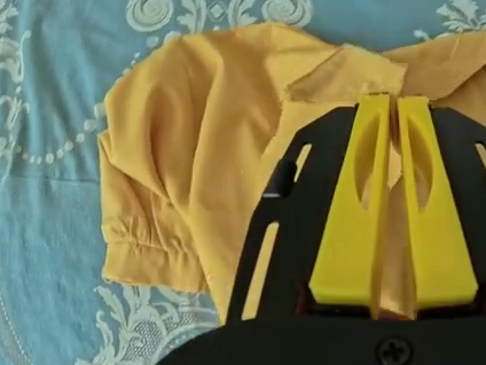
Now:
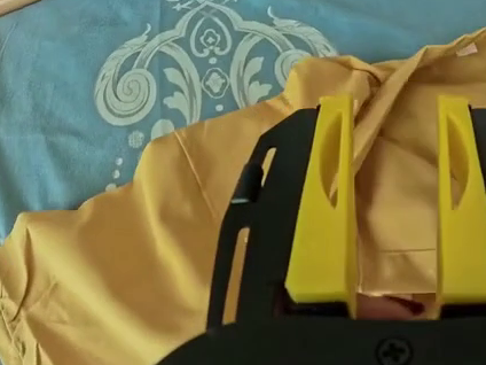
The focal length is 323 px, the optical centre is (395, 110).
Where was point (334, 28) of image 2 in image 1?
out of view
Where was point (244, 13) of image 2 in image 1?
out of view
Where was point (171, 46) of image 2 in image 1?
out of view
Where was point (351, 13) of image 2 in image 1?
out of view
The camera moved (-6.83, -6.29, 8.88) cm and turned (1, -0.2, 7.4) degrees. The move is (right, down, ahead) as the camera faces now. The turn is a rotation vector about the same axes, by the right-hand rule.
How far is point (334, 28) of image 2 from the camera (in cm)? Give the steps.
Same point in image 1: out of view, so can't triangulate
Estimated depth ~ 34.9 cm
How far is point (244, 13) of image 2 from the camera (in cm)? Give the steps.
Same point in image 1: out of view, so can't triangulate
Estimated depth ~ 32.7 cm
